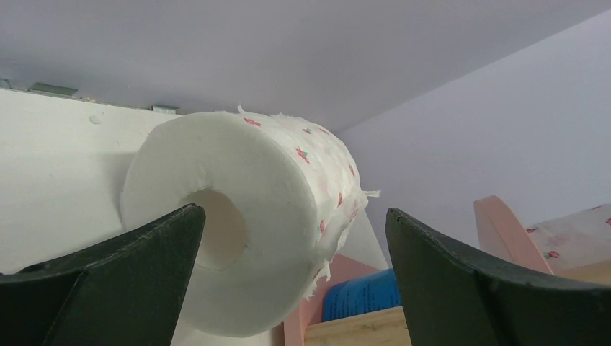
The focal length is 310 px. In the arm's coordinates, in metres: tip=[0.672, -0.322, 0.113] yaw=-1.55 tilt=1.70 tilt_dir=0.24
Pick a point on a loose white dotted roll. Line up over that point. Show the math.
Loose white dotted roll: pixel (281, 187)
Where the gripper would land: (293, 212)
Gap right in the image ≈ -0.023 m
Gap up in the image ≈ -0.014 m, ignoring height (the point only appears above the landing spot because of the viewpoint)
Image right, in the arm's axes = (cos(yaw), sin(yaw)) = (cos(-1.55), sin(-1.55)) = (0.021, -1.000)
Image up, in the arm's axes = (-sin(yaw), cos(yaw)) = (1.000, 0.021)
Move = gap right * image right + gap up * image up = -0.023 * (0.021, -1.000) + (-0.014) * (1.000, 0.021) = (-0.014, 0.023) m
Goal = tip + move = (0.672, -0.322) + (-0.014, 0.023) = (0.658, -0.299) m
Distance to move = sqrt((-0.014)^2 + 0.023^2) = 0.027 m
Lined up to begin with (within 0.02 m)? 0.027 >= 0.02, so no
